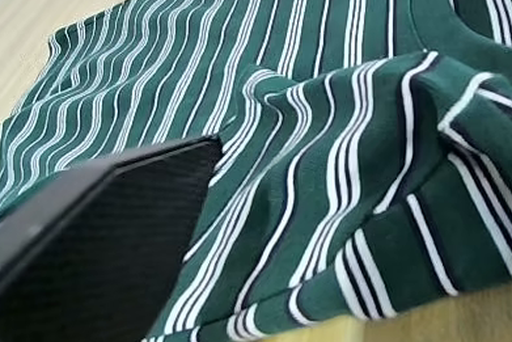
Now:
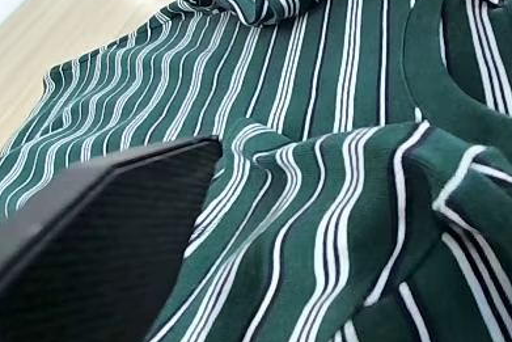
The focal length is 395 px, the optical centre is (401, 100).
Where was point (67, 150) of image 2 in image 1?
[78, 106]
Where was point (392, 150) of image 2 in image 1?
[400, 76]
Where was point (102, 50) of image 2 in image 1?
[108, 12]
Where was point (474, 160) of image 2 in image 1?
[481, 86]
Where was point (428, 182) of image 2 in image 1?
[435, 104]
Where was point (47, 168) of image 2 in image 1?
[59, 124]
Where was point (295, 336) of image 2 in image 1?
[309, 249]
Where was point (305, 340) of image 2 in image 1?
[319, 251]
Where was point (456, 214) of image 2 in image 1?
[460, 135]
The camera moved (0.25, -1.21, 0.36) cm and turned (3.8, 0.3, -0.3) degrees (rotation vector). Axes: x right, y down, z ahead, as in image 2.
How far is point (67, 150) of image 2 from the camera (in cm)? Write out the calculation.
In image 1: (78, 106)
Lens distortion: small
Corrected for the turn = (78, 106) rotated by (-3.8, -0.3, 0.3) degrees = (73, 131)
Disparity in y = 131 - 150 = -19 px
Pixels from centre = 131 - 100 = 31 px
Depth = (focal length * move down - pixels from centre * move ahead) / disparity = (395 * (-1.21) - 31 * 0.36) / (-19) = (-477.95 - 11.16) / (-19) = -489.11 / (-19) = 25.7 cm
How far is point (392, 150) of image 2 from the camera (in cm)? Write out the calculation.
In image 1: (400, 76)
Lens distortion: small
Corrected for the turn = (400, 76) rotated by (-3.8, -0.3, 0.3) degrees = (398, 102)
Disparity in y = 102 - 150 = -48 px
Pixels from centre = 102 - 100 = 2 px
Depth = (focal length * move down - pixels from centre * move ahead) / disparity = (395 * (-1.21) - 2 * 0.36) / (-48) = (-477.95 - 0.72) / (-48) = -478.67 / (-48) = 10.0 cm
